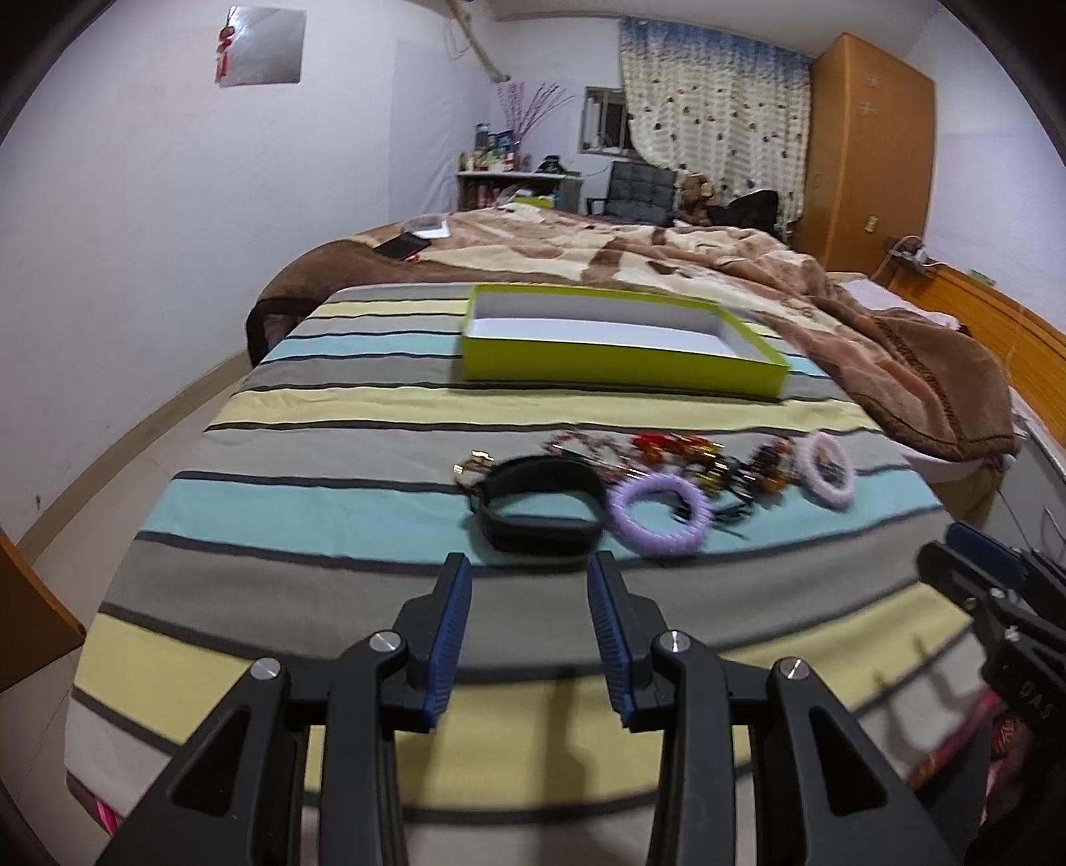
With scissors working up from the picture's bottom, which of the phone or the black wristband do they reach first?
the black wristband
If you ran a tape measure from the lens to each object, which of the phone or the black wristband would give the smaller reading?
the black wristband
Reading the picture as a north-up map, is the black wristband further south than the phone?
yes
